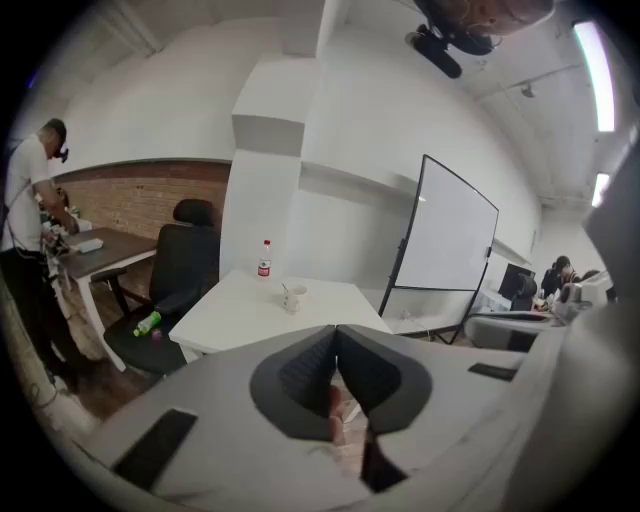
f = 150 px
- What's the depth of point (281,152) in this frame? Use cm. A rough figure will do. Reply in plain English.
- Relative to the camera, point (281,152) sits at a depth of 74 centimeters.
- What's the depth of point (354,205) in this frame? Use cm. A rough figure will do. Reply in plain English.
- Relative to the camera, point (354,205) sits at a depth of 109 centimeters.
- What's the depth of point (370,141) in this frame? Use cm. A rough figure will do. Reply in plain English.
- Relative to the camera, point (370,141) sits at a depth of 86 centimeters.
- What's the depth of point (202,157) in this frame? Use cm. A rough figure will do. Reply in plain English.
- Relative to the camera, point (202,157) sits at a depth of 75 centimeters.
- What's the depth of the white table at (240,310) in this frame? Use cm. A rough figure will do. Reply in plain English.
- Relative to the camera, the white table at (240,310) sits at a depth of 55 centimeters.
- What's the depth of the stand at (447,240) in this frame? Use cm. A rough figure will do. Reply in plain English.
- Relative to the camera, the stand at (447,240) sits at a depth of 93 centimeters.
